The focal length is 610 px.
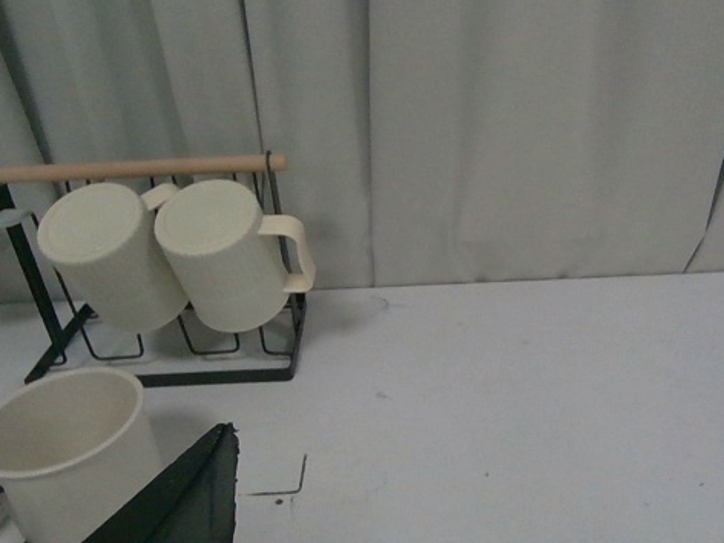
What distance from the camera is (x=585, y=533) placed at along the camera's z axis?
1.215 ft

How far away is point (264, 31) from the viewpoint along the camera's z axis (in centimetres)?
49.6

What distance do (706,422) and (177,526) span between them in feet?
1.557

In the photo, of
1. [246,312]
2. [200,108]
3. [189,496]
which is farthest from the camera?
[200,108]

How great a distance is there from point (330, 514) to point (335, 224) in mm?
289

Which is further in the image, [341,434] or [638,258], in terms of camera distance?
[638,258]

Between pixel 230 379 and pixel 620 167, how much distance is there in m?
0.404

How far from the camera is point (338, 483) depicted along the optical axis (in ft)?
1.391

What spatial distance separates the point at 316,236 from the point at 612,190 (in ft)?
0.960

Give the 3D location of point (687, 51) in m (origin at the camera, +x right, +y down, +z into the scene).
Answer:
(0.274, -0.186, 0.495)

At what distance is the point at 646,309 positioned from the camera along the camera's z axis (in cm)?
58.4

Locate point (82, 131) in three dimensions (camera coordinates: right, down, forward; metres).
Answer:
(-0.244, -0.122, 0.556)

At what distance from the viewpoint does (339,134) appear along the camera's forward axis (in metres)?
0.551

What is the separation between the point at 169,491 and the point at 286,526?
1.126 ft

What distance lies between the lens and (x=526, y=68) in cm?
51.5

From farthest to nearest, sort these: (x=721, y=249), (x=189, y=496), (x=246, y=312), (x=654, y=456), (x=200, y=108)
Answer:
1. (x=721, y=249)
2. (x=200, y=108)
3. (x=246, y=312)
4. (x=654, y=456)
5. (x=189, y=496)

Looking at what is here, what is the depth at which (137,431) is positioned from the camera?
36.8cm

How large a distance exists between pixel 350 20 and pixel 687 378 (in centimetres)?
40.8

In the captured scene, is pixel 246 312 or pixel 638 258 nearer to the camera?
pixel 246 312

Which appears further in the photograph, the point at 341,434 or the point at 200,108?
the point at 200,108

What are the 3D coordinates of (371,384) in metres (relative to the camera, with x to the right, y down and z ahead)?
(0.009, 0.095, 0.515)

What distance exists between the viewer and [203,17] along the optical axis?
489 mm

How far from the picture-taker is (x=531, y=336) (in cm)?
55.9
